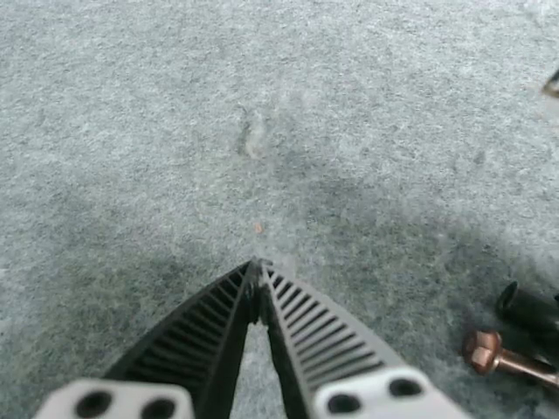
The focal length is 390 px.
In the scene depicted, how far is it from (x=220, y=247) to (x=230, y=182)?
0.045m

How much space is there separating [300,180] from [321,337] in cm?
14.9

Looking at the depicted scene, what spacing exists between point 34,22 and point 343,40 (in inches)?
10.54

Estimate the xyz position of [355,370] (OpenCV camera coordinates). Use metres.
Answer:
(0.016, 0.033, 0.082)

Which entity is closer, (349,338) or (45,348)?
(349,338)

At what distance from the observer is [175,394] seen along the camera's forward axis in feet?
0.235

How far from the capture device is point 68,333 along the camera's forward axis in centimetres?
18.7

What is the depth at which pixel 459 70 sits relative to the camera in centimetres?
28.9

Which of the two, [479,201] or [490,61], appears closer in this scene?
[479,201]

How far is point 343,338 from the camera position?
93mm

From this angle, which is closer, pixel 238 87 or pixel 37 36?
pixel 238 87

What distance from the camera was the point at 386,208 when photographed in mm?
222

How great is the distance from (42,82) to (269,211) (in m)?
0.209

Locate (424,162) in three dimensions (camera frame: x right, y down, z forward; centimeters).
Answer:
(8.8, -2.9, 24.0)

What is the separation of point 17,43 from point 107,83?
10.6 centimetres

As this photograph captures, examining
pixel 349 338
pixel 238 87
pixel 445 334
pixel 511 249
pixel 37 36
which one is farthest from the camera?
pixel 37 36

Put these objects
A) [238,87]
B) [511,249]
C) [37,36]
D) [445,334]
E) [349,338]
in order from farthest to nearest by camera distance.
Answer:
[37,36] → [238,87] → [511,249] → [445,334] → [349,338]

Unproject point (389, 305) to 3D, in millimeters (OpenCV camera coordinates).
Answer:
(53, 46, 190)

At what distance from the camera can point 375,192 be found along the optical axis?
229mm

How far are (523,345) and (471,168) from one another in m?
0.104

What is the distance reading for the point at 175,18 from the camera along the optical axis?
337mm

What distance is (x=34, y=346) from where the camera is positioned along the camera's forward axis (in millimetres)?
184

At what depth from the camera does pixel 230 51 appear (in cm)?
30.9
